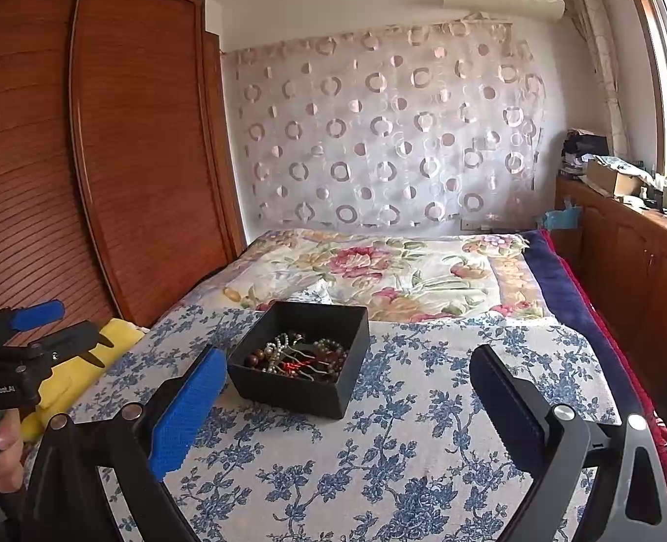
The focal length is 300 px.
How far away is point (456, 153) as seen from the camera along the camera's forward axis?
1.843 meters

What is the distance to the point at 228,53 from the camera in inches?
73.86

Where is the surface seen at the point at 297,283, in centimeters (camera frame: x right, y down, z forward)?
(-14.0, 4.8, 117.9)

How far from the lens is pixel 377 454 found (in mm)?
237

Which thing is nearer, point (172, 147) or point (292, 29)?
point (172, 147)

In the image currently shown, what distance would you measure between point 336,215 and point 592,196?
1.807 meters

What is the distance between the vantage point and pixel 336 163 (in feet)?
6.884

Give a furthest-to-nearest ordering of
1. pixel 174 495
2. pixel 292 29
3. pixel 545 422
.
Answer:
pixel 292 29 > pixel 174 495 > pixel 545 422

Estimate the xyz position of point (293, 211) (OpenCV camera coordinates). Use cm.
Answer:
(-31.7, -46.9, 235.3)

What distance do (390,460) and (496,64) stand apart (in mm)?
2241

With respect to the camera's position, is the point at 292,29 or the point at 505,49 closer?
the point at 505,49

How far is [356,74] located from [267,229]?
1424mm

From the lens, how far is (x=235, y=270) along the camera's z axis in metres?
1.241

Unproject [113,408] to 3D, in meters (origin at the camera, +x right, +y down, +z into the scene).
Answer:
(-0.302, 0.187, 0.297)

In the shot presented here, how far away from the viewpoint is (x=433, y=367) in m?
0.323

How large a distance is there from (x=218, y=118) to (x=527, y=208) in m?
2.412

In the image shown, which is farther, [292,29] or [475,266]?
[292,29]

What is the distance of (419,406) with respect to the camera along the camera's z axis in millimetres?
279

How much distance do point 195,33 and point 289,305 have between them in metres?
1.461

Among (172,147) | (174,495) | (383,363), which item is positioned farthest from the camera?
(172,147)

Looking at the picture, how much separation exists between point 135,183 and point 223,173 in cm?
56.9

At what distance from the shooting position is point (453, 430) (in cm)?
24.2

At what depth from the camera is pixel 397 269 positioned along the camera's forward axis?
3.916ft
